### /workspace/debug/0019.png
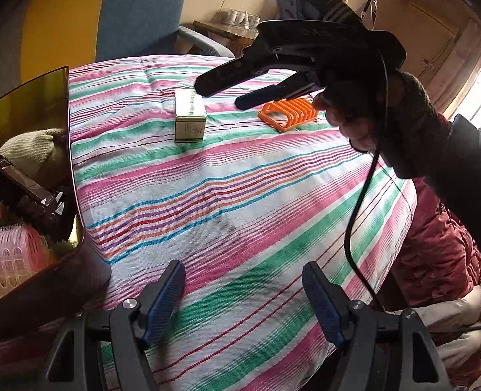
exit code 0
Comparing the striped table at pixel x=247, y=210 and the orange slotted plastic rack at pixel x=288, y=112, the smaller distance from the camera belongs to the striped table.
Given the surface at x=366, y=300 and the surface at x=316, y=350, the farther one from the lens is the surface at x=366, y=300.
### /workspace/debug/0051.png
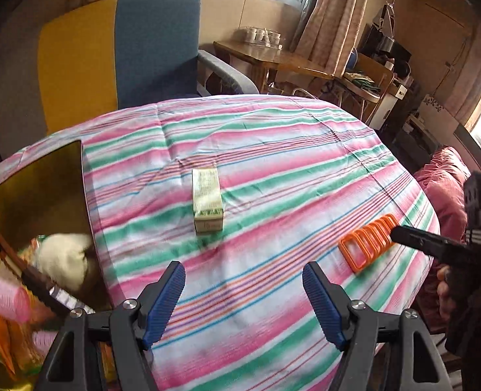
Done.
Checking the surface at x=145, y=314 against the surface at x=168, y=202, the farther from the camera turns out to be the surface at x=168, y=202.
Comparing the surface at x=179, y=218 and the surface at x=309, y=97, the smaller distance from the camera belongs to the surface at x=179, y=218.
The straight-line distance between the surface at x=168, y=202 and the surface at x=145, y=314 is 0.176 m.
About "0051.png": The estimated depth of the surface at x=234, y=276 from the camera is 0.185 m.
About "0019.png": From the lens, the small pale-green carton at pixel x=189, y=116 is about 0.174 m away.
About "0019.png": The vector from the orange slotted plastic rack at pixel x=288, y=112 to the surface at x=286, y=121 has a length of 0.018 m.
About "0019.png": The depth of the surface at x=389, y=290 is 0.688 m.
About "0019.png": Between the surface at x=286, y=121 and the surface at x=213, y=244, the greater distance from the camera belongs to the surface at x=286, y=121.
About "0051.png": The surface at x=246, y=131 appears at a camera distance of 0.349 m.
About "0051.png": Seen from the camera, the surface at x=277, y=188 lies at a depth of 0.275 m.
